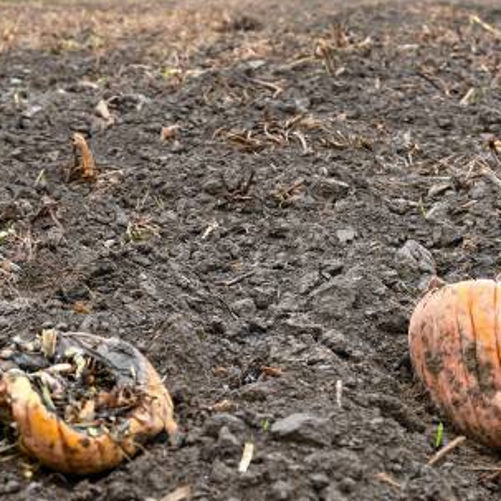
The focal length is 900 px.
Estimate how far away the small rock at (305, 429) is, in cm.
222.9
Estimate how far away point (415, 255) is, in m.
3.357
